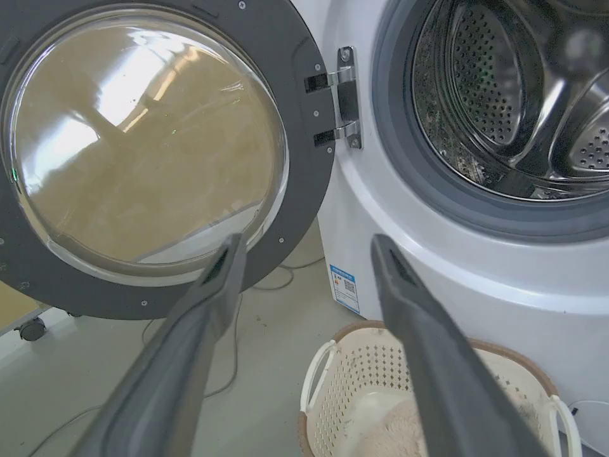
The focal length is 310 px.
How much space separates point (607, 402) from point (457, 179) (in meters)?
0.335

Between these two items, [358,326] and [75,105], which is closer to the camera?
[75,105]

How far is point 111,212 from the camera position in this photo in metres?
0.361

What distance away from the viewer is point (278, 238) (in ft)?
1.559

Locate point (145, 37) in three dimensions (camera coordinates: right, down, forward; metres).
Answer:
(-0.164, -0.198, 0.311)

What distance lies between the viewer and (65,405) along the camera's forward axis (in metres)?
0.652

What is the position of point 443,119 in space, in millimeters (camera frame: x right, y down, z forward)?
(325, -255, 718)

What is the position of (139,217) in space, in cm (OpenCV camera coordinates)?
(-20.1, -1.3, 37.5)

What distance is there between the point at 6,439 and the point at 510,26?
1.313 meters

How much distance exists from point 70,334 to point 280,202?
821 millimetres

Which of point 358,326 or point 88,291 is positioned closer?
point 88,291

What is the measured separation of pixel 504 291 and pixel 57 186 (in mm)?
560

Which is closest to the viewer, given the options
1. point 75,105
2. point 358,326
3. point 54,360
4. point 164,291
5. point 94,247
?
point 75,105

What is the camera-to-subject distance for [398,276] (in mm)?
90

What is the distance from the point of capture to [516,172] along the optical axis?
0.675 m

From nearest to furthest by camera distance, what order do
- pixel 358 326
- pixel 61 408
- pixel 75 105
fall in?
pixel 75 105, pixel 358 326, pixel 61 408

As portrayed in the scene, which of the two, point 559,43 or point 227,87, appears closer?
point 227,87

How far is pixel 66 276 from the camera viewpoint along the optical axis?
37.2 centimetres

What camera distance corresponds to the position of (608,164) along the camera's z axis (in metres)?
0.565

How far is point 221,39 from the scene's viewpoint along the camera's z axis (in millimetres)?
338

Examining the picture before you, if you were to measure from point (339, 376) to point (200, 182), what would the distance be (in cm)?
38.1

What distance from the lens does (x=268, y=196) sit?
43.3 cm

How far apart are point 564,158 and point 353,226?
46.4 centimetres
